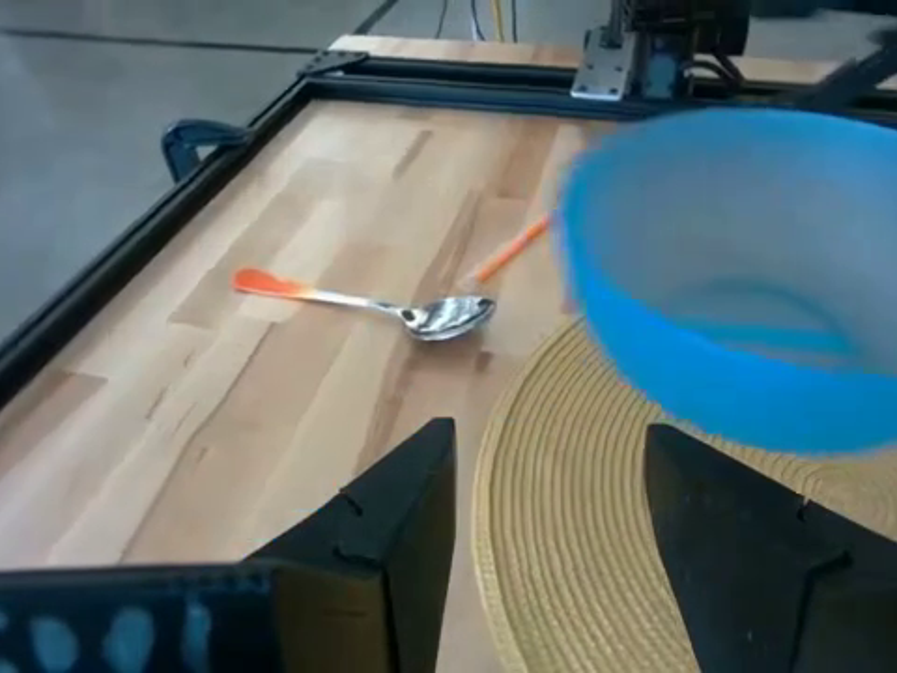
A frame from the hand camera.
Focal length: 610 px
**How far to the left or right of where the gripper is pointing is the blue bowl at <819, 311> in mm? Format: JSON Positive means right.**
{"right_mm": 131}

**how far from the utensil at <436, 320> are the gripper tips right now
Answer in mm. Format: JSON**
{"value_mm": 280}

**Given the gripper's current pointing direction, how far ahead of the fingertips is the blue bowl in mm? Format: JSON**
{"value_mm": 162}

